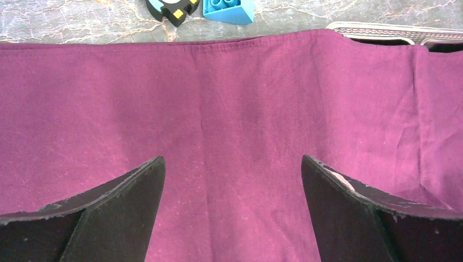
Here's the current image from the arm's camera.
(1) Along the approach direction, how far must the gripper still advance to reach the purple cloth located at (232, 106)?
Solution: 10.3 cm
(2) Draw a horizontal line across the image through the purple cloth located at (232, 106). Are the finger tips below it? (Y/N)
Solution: Y
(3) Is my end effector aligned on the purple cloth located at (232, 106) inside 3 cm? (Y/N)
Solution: N
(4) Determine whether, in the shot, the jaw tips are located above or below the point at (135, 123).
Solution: below
